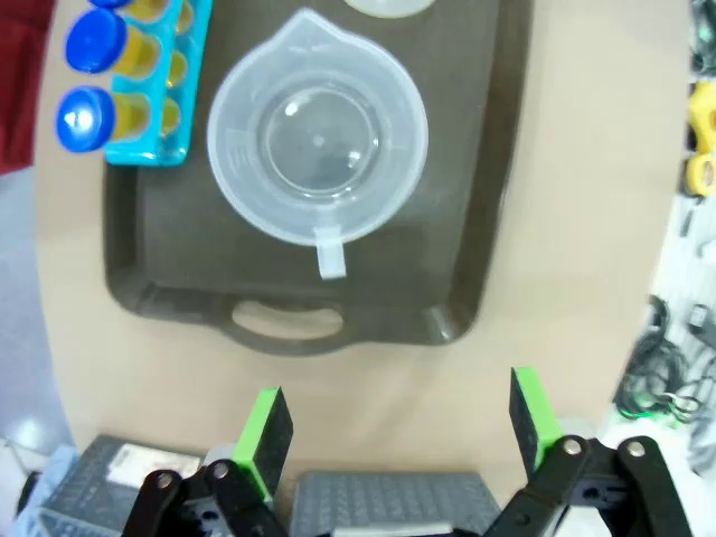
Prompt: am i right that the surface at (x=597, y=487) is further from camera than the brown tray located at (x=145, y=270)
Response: No

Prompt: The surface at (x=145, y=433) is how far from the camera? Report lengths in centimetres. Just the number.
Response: 34.5

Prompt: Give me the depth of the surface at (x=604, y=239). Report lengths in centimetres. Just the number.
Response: 32.5

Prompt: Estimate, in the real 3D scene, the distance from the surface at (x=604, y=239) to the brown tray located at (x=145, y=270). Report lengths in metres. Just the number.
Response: 0.395

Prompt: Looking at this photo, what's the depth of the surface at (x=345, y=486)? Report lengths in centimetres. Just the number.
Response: 35.1

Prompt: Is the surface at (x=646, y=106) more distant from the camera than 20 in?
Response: No

